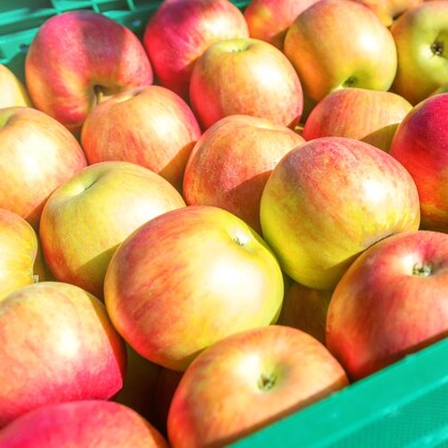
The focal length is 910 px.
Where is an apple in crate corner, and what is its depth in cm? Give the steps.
Location: (83, 64)
Edge pixels: (28, 89), (138, 40)
Span in the image = sqrt((138 - 28)^2 + (89 - 40)^2) = 120 px
Real span: about 7.6 cm
Depth = focal length * real span / span in the image = 910 * 7.6 / 120 = 57.6 cm
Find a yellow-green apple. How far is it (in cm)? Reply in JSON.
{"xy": [409, 299], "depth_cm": 36.5}
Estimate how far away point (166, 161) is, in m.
0.523
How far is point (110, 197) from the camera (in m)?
0.441
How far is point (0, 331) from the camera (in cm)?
38.3
